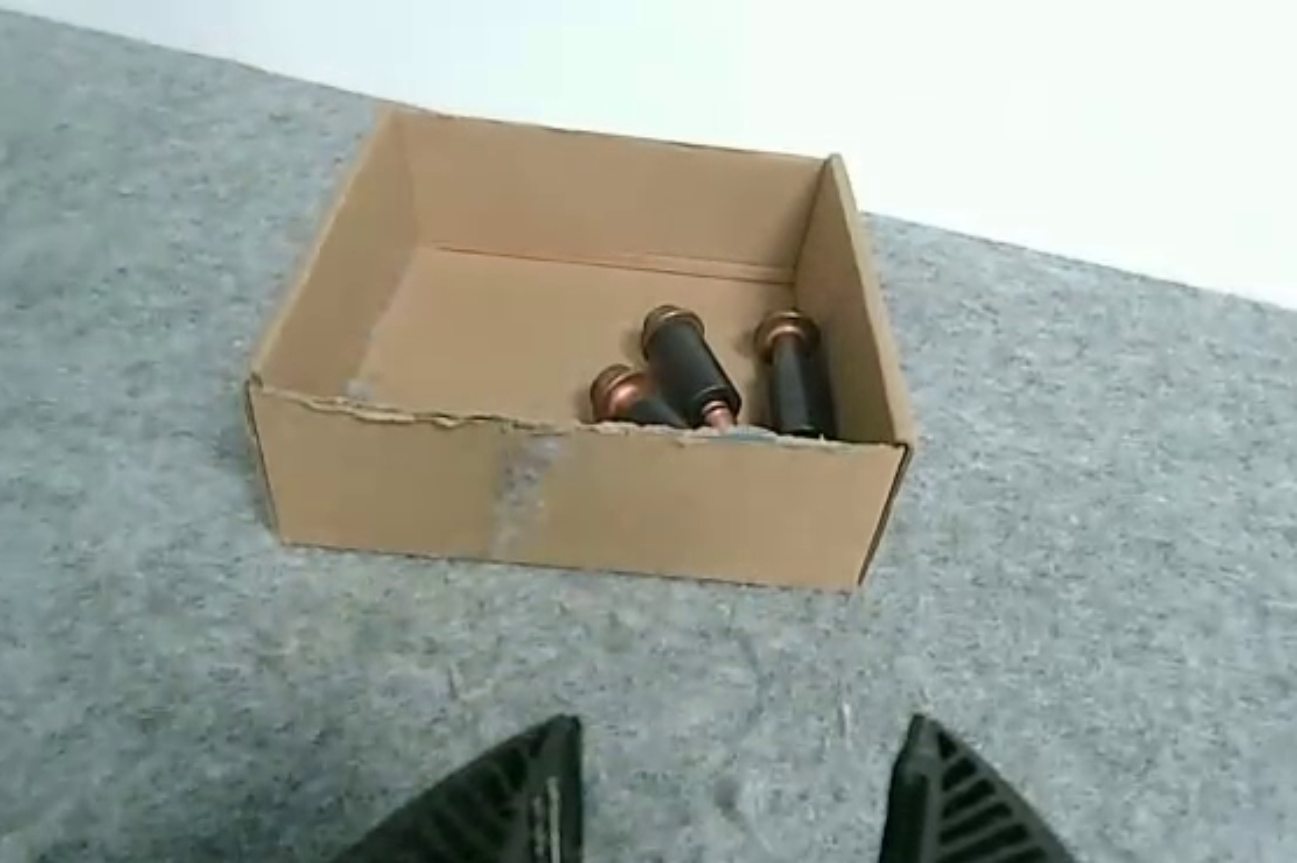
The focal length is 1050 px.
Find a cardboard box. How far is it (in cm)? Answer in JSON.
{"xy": [493, 257], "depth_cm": 36.6}
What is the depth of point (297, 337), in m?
0.26
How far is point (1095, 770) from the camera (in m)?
0.24
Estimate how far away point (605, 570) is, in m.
0.27
